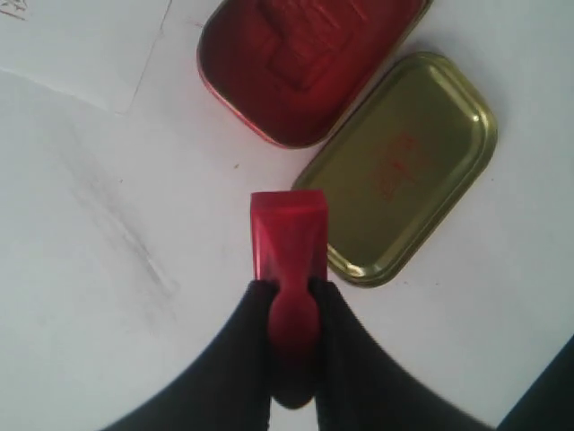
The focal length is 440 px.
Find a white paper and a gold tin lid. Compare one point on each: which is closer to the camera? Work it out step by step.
White paper: at (84, 48), depth ≈ 22.1 cm
Gold tin lid: at (415, 145), depth ≈ 26.9 cm
Depths: 22.1 < 26.9
Closer: white paper
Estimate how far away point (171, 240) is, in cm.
23.9
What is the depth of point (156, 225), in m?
0.24
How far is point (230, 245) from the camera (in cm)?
24.7
